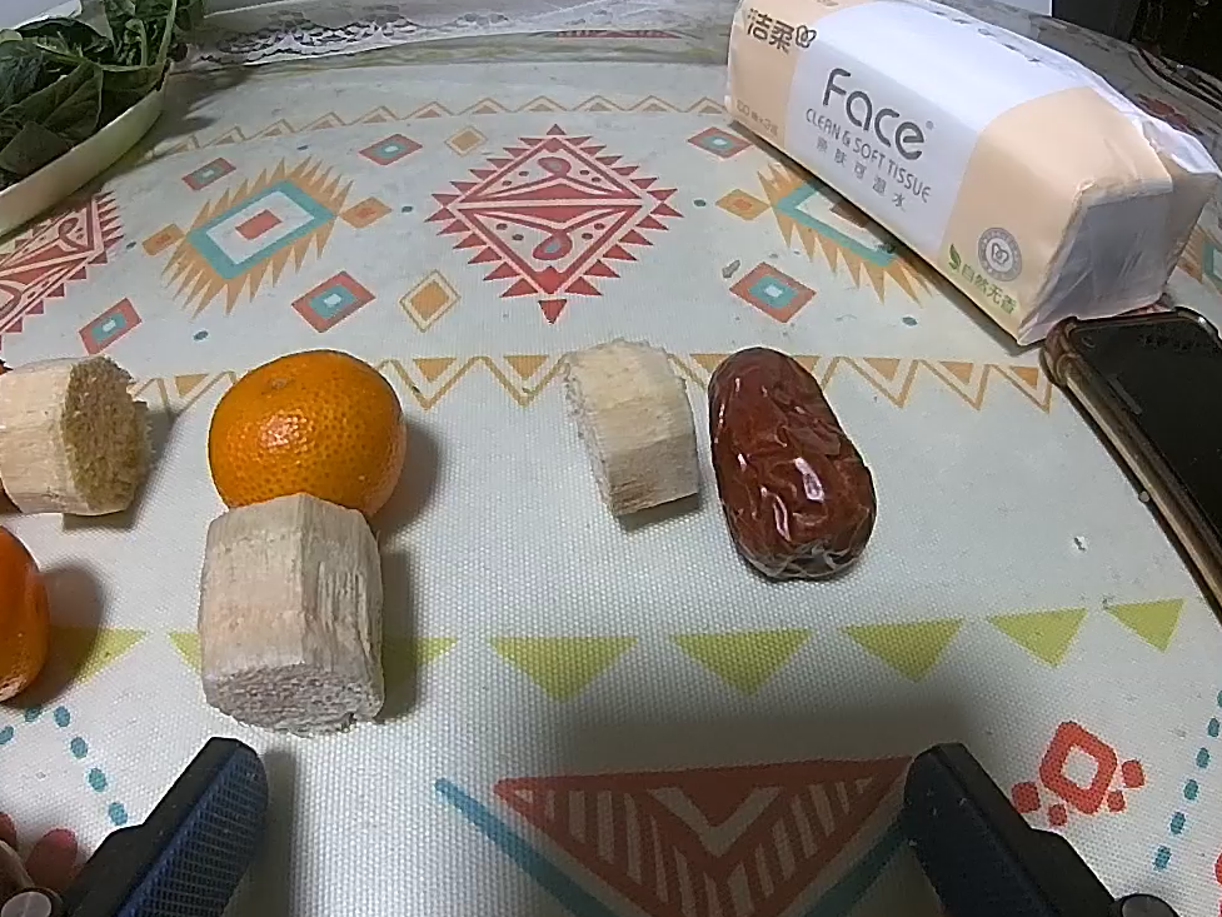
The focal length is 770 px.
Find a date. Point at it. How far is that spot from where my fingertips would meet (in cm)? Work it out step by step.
Where the fingertips would meet: pixel (592, 736), depth ≈ 12.9 cm
Date: pixel (794, 483), depth ≈ 12.0 cm
Ahead = object depth − fingertip depth = 12.0 − 12.9 = -0.9 cm
Right of the fingertips ≈ 3.2 cm
Down from the fingertips ≈ -4.3 cm
Distance = √(ahead² + right² + down²) = √((-0.9)² + 3.2² + (-4.3)²) = 5.4 cm
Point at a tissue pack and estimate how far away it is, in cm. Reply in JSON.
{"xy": [982, 144], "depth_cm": 15.1}
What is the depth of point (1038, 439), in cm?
15.8
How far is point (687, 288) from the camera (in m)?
0.188
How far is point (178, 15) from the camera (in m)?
0.243
